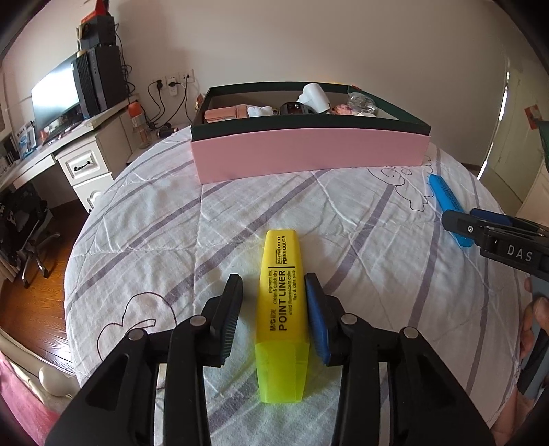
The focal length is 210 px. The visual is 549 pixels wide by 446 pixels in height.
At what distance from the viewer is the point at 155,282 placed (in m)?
0.119

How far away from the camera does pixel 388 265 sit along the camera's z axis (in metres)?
0.126

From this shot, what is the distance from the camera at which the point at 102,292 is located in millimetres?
109

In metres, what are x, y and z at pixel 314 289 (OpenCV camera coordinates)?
(0.021, 0.030, 0.096)

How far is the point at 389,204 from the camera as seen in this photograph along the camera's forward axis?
0.170m

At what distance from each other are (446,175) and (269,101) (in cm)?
32.7

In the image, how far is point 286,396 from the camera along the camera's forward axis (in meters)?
0.071

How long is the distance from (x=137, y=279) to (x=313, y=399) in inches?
5.01

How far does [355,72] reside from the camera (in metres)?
1.042

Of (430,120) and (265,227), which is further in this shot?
(430,120)

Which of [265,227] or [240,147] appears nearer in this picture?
[265,227]

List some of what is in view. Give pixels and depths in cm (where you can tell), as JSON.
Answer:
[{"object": "pink box", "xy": [308, 151], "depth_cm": 19.3}, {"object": "yellow highlighter", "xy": [281, 308], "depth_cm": 9.1}, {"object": "blue highlighter", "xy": [446, 196], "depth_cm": 16.0}, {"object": "monitor", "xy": [55, 100]}]

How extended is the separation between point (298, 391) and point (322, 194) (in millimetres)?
151

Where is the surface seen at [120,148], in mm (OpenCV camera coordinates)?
(-738, -384, 801)

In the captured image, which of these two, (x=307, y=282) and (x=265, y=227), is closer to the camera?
(x=307, y=282)

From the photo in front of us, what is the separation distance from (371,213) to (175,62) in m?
1.319

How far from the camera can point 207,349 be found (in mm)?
64

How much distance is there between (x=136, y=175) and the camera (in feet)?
0.695
